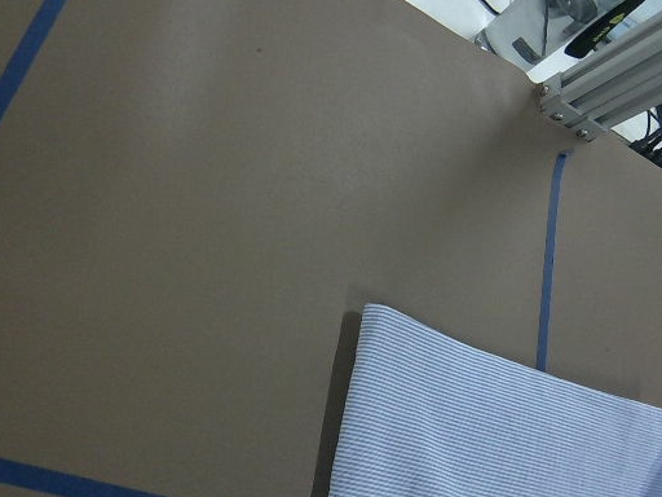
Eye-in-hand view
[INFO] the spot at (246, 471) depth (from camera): 329 mm
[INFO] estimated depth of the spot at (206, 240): 353 mm
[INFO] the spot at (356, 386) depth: 369 mm
